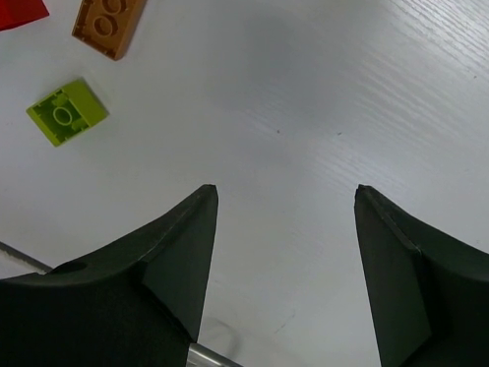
Are the fingertips left or right of the lime brick at pixel column 66, row 113 from this viewpoint?
Answer:
Right
Is the red brick at pixel column 7, row 6 outside the sphere of radius 8cm centered on the gripper fingertips? (Y/N)
Answer:
Y
Which direction on screen, down or up, brings the red brick at pixel column 7, row 6 to the lime brick at pixel column 66, row 113?
Answer:
Down
